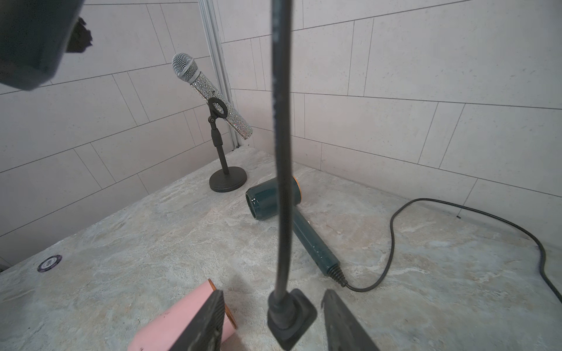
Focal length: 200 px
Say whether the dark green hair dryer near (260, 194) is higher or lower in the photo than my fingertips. higher
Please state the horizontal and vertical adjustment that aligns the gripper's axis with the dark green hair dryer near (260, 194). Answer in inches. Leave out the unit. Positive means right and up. [-1, -5]
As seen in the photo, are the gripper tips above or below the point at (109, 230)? below
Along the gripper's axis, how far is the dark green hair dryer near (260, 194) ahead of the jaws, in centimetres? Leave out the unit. 31
